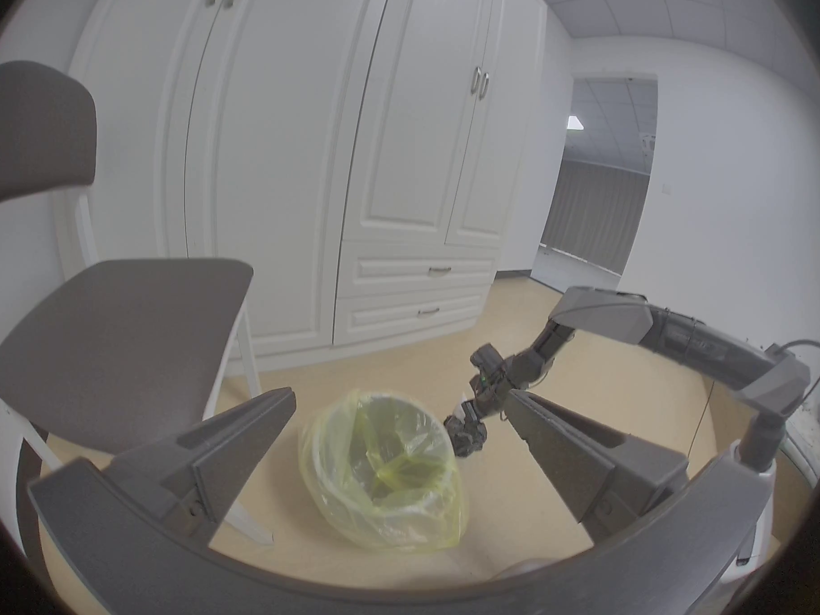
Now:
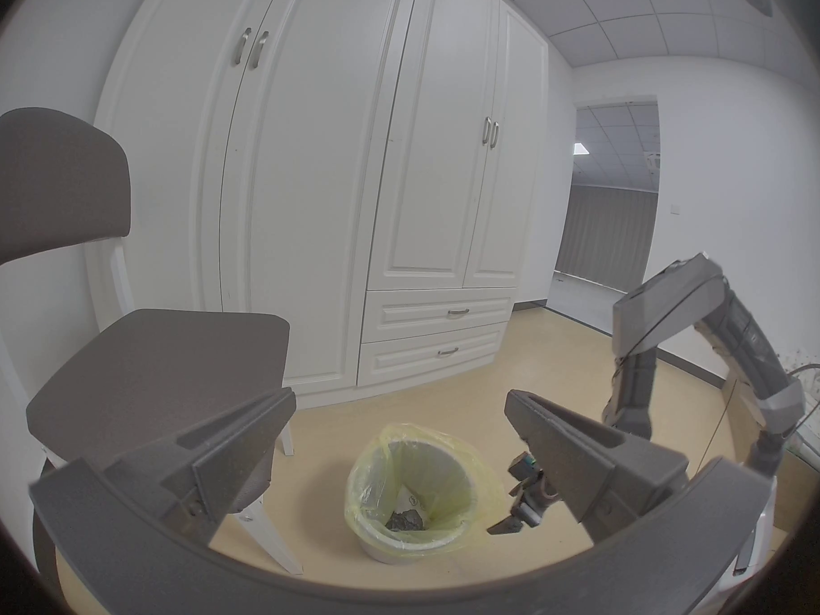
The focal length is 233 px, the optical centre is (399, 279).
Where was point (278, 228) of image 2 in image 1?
[246, 171]
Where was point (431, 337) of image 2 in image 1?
[411, 294]
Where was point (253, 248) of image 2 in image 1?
[219, 192]
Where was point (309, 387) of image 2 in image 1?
[282, 346]
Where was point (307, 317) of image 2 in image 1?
[278, 268]
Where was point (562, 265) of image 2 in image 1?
[548, 239]
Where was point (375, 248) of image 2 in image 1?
[351, 195]
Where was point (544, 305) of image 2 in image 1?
[529, 275]
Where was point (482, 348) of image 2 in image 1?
[464, 310]
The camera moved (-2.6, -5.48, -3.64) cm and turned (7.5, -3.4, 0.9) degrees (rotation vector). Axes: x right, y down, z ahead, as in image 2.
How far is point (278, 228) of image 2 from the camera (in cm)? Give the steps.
In image 1: (246, 171)
Lens distortion: too large to triangulate
Depth ≈ 52.7 cm
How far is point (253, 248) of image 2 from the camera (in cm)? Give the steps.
In image 1: (219, 192)
Lens distortion: too large to triangulate
Depth ≈ 51.1 cm
